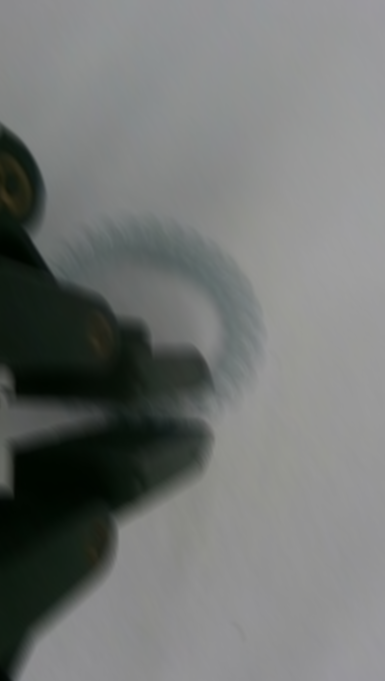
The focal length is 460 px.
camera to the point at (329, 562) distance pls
Somewhere near 111 millimeters.
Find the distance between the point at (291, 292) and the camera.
It's about 118 millimeters away.
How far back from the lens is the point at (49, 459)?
Its depth is about 79 millimeters.
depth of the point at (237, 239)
Roughly 119 millimeters.
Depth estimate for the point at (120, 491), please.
Approximately 76 millimeters.
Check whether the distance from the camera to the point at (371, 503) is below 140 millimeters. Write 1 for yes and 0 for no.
1
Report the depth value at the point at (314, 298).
Roughly 118 millimeters.
